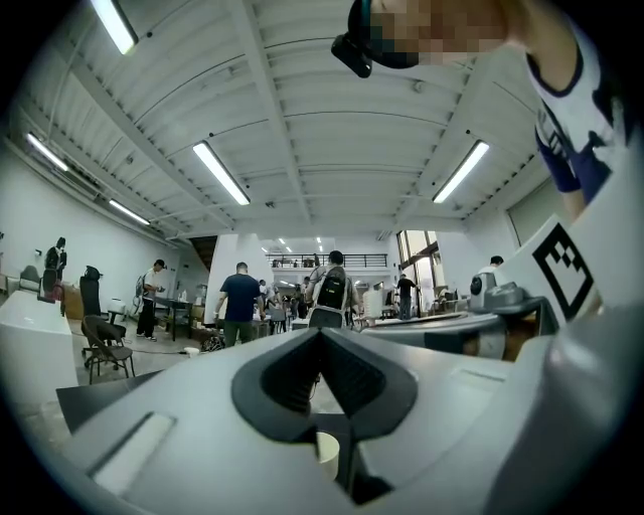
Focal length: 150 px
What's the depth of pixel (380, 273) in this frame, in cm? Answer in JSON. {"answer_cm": 497.6}
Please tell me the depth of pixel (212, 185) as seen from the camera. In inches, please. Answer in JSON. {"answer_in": 86.8}
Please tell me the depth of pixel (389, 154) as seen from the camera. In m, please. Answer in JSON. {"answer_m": 1.694}
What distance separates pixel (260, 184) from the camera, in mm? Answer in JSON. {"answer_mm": 2294}
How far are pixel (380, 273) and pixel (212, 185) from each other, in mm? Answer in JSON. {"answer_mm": 5155}
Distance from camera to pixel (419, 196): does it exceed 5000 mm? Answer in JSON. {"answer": false}
